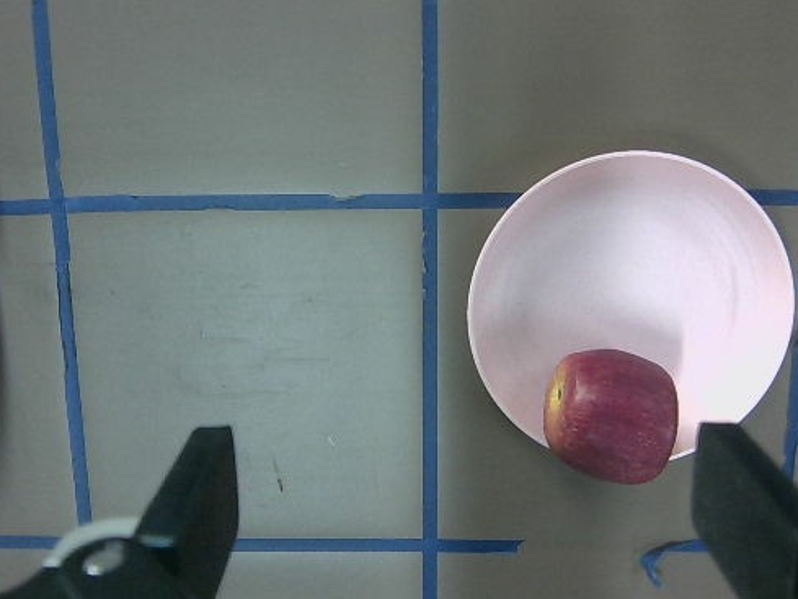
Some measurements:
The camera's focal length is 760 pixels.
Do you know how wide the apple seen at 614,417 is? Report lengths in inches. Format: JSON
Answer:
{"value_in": 3.0}
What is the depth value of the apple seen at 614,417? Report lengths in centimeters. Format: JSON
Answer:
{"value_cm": 42.3}
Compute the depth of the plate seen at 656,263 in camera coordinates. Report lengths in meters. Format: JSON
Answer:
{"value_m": 0.480}
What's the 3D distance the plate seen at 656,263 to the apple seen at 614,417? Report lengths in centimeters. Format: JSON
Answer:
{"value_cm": 11.0}
